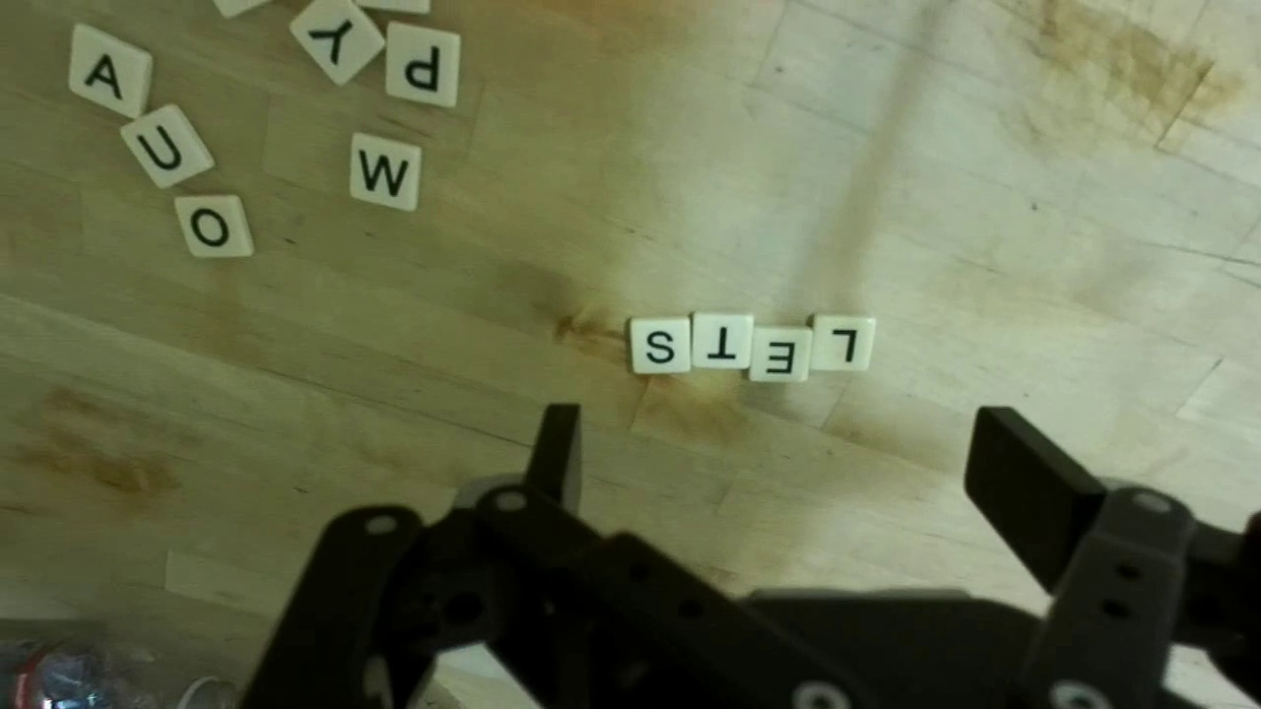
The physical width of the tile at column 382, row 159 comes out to twenty millimetres.
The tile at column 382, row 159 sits two hundred four millimetres from the camera.
